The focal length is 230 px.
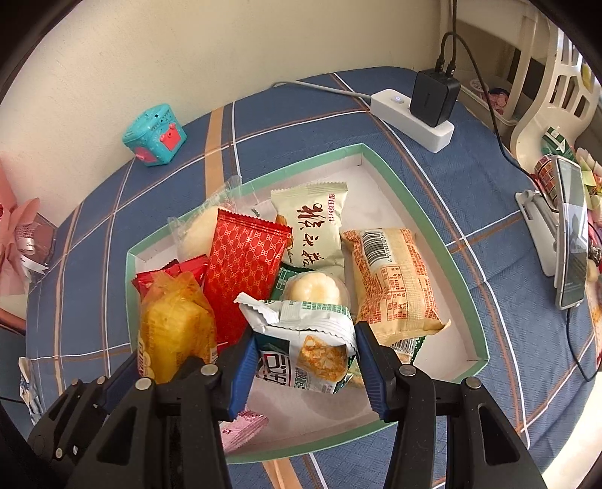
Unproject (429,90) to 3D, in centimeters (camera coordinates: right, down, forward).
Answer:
(13.5, -18.9, 17.1)

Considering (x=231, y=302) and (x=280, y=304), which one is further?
(x=231, y=302)

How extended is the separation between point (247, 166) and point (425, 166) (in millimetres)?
212

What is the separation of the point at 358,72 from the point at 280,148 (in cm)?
27.9

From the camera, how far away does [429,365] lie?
154 millimetres

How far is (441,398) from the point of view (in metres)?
0.063

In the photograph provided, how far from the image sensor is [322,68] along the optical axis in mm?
325

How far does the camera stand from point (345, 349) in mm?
98

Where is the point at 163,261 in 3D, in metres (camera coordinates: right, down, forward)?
(-0.162, -0.003, 0.230)

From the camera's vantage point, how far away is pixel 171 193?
10.55 inches

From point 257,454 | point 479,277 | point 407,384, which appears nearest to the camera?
point 407,384

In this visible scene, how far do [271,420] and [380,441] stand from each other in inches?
3.61

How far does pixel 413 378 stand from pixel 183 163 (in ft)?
1.197

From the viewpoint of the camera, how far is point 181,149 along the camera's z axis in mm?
312

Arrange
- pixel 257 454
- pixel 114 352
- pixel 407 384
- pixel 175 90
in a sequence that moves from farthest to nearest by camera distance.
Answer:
pixel 175 90 > pixel 114 352 > pixel 257 454 > pixel 407 384

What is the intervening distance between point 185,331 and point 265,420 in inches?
3.81

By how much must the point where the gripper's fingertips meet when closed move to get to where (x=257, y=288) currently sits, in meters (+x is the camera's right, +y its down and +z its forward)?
(-0.035, -0.020, 0.033)

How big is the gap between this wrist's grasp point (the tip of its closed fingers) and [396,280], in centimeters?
6.1

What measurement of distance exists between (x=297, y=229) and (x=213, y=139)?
0.240 metres

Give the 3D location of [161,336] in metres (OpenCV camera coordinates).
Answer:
(-0.076, 0.038, 0.103)

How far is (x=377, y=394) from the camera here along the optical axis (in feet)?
0.239

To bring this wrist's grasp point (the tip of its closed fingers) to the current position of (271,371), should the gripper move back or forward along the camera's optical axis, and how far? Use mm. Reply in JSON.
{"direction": "back", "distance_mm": 19}

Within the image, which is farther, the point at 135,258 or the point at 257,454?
the point at 135,258

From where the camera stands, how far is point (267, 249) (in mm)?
160

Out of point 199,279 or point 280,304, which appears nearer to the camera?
point 280,304

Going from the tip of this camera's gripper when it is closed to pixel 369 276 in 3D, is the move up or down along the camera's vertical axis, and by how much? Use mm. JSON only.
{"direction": "up", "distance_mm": 29}

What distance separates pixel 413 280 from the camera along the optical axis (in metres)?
0.132
